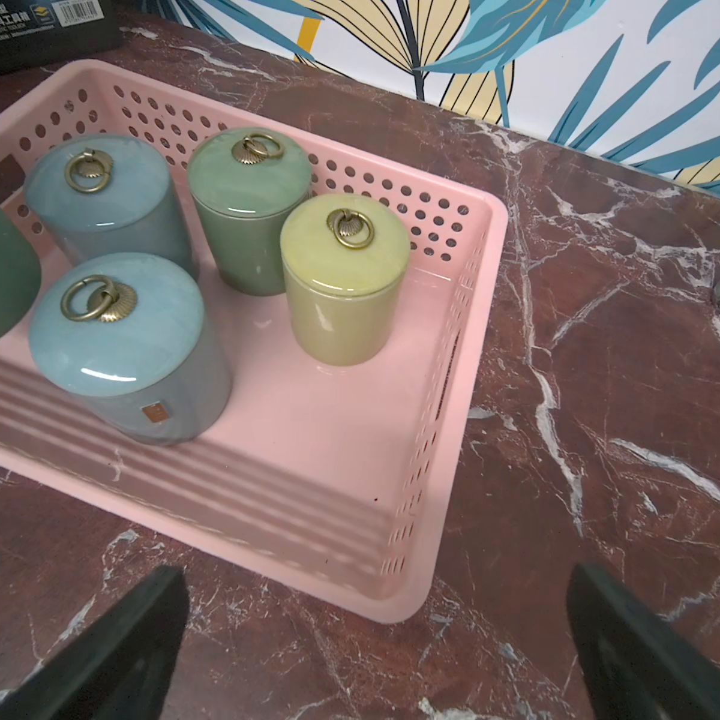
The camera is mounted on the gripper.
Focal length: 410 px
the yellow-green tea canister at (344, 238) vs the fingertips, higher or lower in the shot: Higher.
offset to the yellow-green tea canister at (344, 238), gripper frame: 2.0 cm to the left, 4.0 cm up and 17.2 cm forward.
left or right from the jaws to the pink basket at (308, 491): Left.
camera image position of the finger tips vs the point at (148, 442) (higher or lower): Lower.
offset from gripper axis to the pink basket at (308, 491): 4.5 cm to the left and 10.2 cm down.
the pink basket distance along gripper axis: 13.4 cm.
